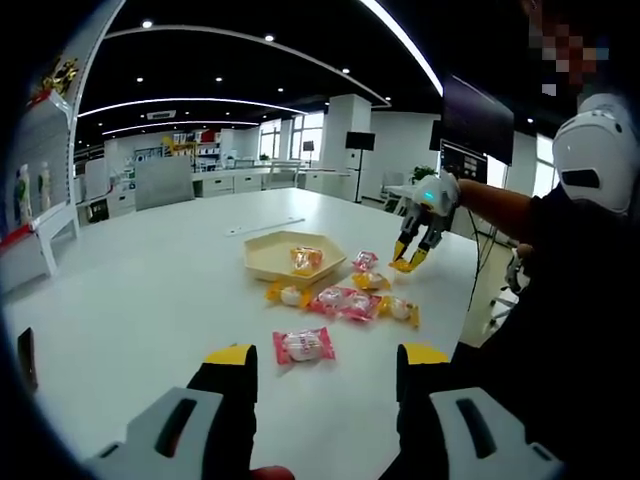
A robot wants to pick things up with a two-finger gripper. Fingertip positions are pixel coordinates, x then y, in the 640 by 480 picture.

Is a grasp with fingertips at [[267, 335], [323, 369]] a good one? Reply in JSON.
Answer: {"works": false, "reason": "slips"}

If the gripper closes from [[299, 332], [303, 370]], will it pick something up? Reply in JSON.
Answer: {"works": true}

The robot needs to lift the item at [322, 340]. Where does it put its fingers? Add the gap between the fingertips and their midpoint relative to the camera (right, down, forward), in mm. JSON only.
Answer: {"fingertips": [[291, 327], [296, 381]], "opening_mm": 84, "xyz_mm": [-39, 127, 223]}

